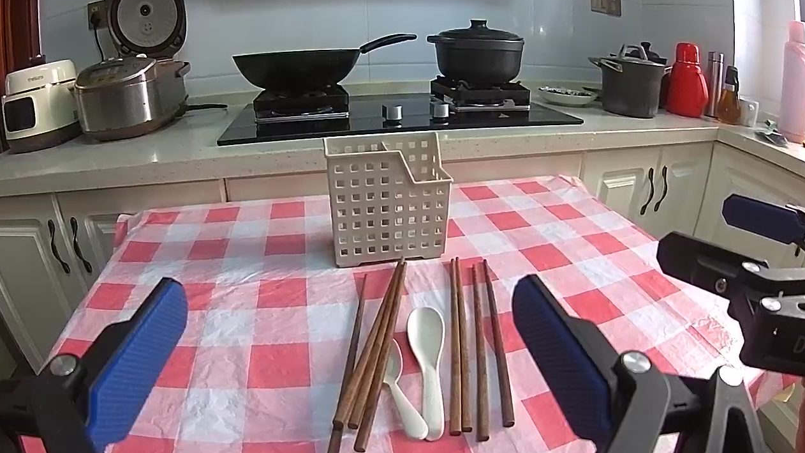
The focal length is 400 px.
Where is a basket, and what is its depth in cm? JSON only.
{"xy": [389, 186], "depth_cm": 45.5}
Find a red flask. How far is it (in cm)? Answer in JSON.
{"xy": [679, 103], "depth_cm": 93.1}
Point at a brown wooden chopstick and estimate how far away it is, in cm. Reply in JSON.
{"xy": [492, 302], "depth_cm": 39.3}
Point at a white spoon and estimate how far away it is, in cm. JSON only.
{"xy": [424, 319], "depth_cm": 36.1}
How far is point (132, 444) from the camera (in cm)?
22.6
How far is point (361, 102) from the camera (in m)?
1.06
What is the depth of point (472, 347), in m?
0.34
